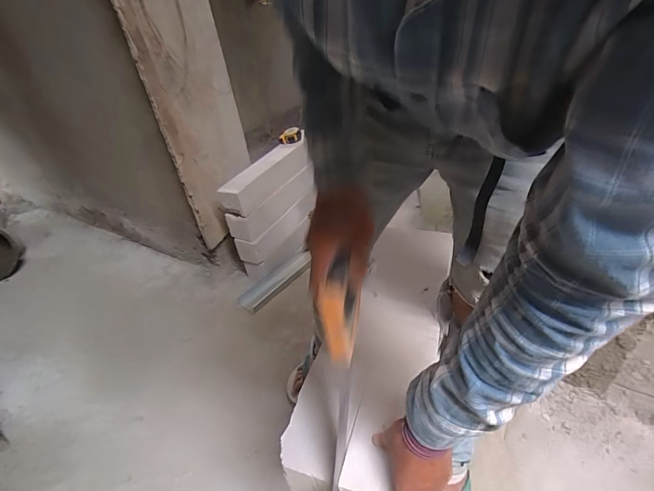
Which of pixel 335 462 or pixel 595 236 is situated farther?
pixel 335 462

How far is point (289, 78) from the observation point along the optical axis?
2543 millimetres

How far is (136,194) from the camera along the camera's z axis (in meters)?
1.359

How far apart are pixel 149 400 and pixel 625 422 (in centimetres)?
125.1

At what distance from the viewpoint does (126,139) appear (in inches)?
51.74

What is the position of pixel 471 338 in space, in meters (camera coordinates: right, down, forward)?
(0.130, 0.084, 0.317)

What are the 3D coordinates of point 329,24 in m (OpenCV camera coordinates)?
(0.002, -0.164, 0.261)

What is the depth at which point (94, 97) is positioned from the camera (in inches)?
49.55

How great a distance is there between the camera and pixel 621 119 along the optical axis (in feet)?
0.528

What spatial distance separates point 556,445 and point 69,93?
6.121 feet

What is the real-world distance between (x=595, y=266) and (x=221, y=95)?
1.316 meters

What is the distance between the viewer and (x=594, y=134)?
17.1cm

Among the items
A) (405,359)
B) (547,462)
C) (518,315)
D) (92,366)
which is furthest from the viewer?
(92,366)

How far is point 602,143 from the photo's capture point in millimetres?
170

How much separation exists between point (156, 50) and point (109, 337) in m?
0.984

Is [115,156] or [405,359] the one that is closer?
[405,359]

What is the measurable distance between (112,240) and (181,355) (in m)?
0.963

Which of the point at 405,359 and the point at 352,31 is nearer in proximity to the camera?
the point at 352,31

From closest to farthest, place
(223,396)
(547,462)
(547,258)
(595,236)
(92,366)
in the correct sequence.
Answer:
(595,236)
(547,258)
(547,462)
(223,396)
(92,366)

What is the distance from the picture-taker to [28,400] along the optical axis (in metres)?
1.095

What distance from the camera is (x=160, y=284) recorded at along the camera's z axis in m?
1.479

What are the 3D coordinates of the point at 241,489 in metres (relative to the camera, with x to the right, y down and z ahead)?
(-0.197, 0.561, 0.811)
